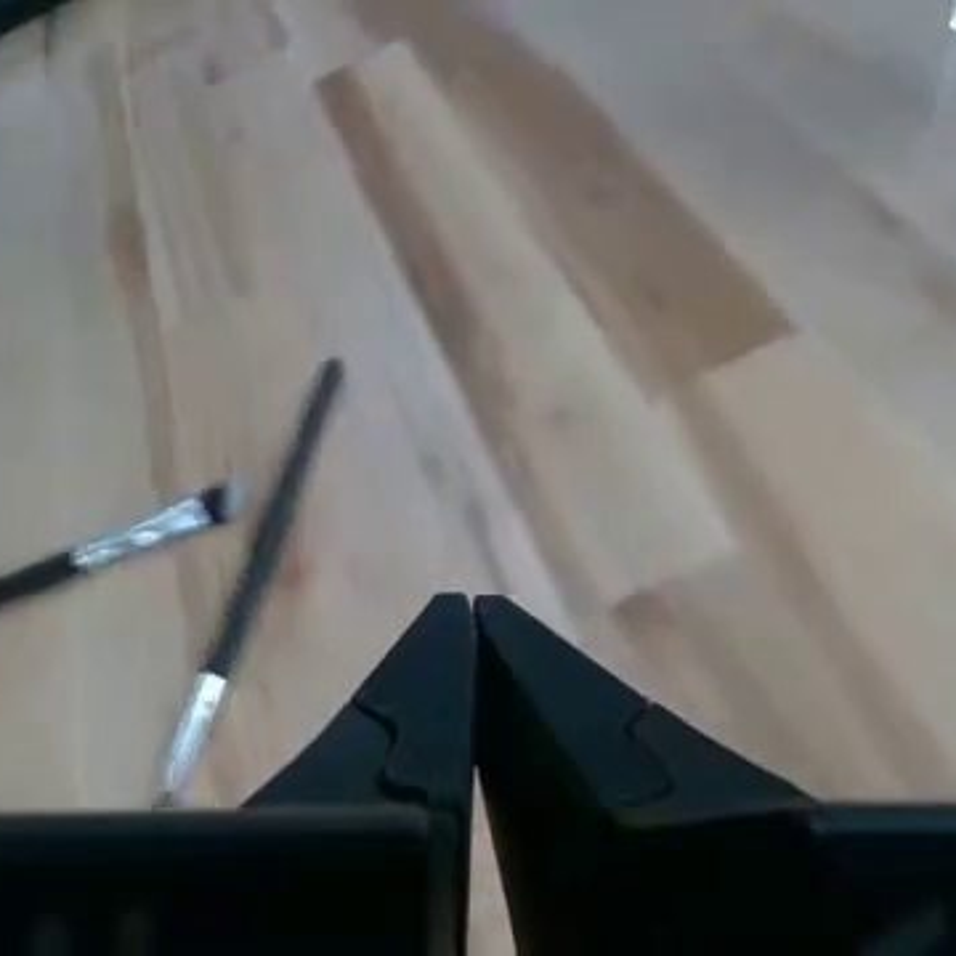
The gap from the gripper tips to the black handle located at x=41, y=574 is around 19 cm.
